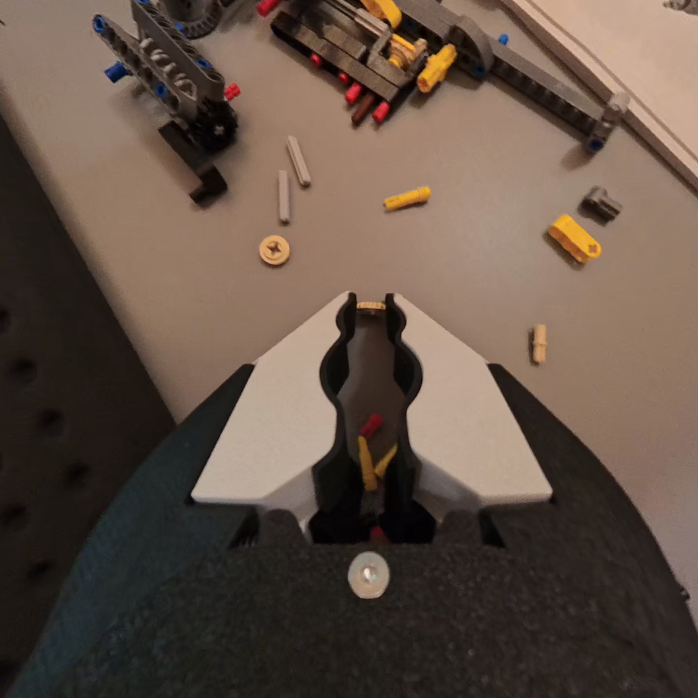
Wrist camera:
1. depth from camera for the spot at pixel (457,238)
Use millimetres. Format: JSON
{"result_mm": 154}
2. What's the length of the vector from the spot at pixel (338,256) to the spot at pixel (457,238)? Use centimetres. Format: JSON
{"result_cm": 5.5}
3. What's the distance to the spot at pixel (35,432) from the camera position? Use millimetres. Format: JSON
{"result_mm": 134}
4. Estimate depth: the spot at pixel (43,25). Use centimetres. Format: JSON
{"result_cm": 17.2}
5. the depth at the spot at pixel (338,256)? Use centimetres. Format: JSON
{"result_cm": 15.6}
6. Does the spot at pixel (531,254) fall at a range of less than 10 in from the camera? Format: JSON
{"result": true}
